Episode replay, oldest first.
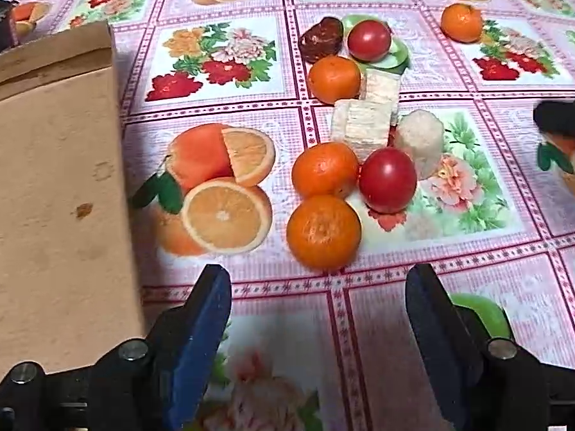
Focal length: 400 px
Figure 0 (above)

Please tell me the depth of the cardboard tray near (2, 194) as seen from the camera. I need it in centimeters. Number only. 18.9
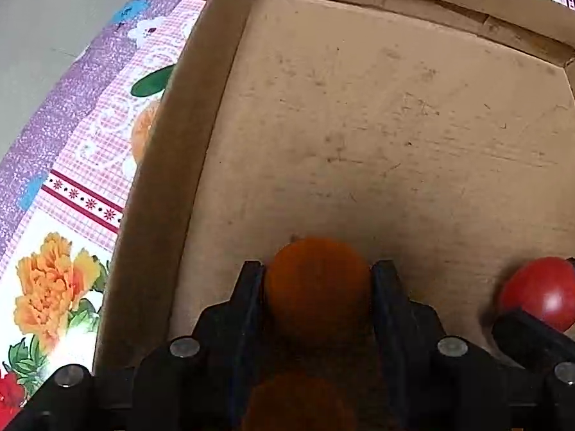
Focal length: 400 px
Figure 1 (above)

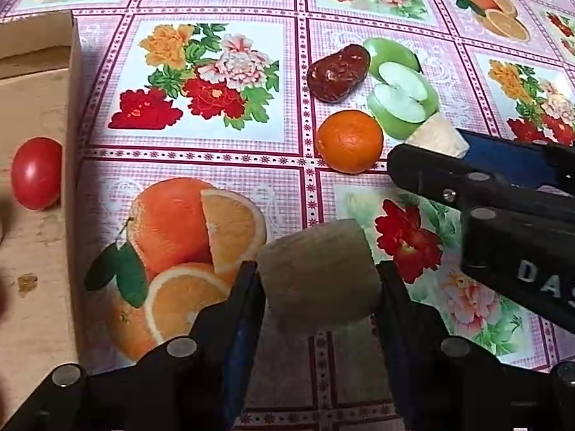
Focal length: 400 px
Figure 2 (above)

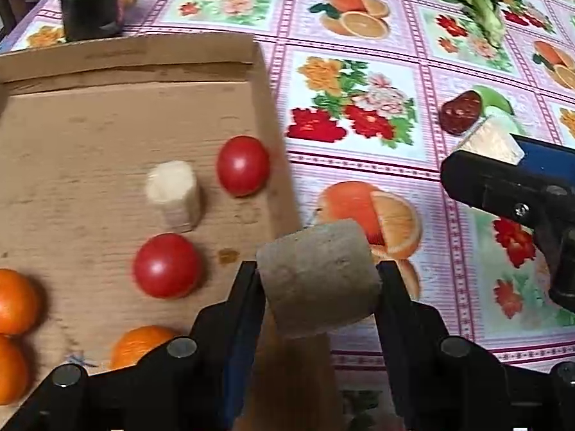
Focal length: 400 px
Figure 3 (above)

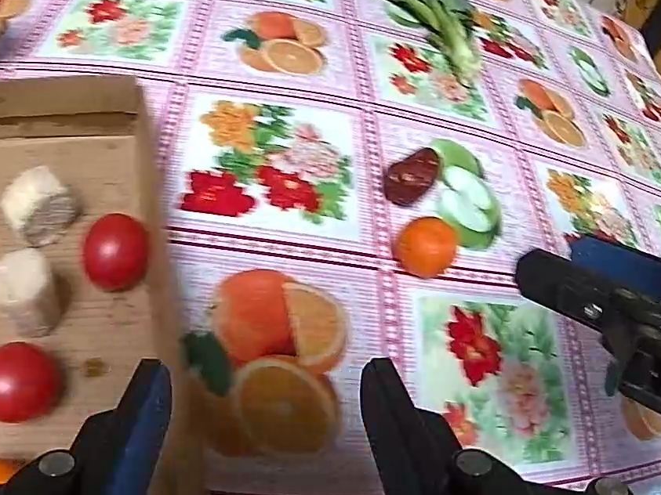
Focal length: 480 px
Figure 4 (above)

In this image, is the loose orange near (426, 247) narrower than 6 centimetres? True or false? True.
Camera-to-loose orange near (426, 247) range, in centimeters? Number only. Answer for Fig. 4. 22.8
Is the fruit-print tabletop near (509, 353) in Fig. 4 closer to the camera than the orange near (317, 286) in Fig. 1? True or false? False.
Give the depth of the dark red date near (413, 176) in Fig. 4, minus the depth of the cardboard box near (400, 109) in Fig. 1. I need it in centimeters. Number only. 8.2
